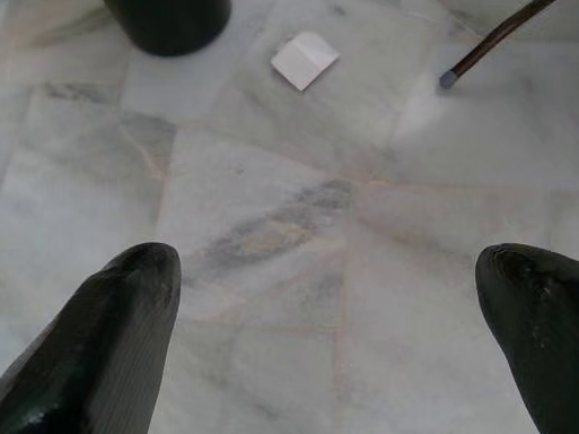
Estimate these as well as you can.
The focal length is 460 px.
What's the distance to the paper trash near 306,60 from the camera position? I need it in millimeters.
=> From where the picture was taken, the paper trash near 306,60 is about 871 mm away.
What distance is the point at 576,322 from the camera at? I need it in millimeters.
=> The point at 576,322 is at a depth of 70 mm.
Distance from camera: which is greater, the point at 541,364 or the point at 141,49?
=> For the point at 541,364 versus the point at 141,49, the deeper object is the point at 141,49.
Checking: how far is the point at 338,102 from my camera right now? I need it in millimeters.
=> From the lens, the point at 338,102 is about 843 mm away.
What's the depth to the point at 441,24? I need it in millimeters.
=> From the viewpoint of this photo, the point at 441,24 is 895 mm away.
